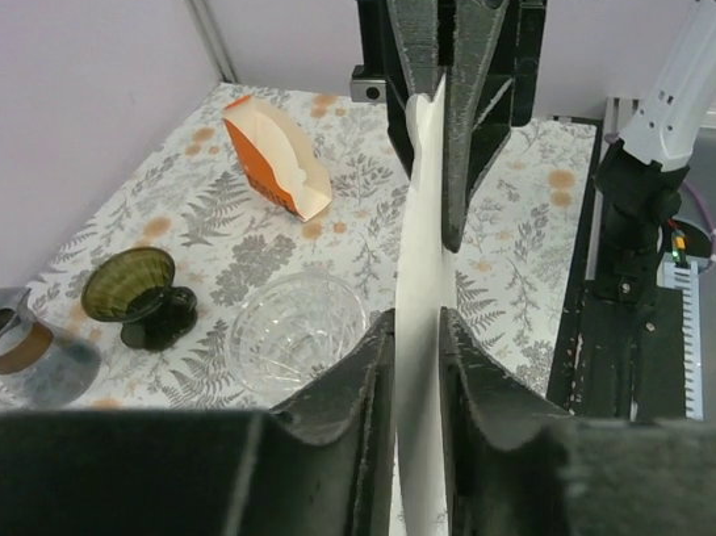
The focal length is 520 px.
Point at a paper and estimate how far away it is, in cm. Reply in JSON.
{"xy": [280, 164], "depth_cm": 68.7}
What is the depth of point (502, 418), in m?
0.075
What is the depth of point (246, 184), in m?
0.795
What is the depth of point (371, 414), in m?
0.084
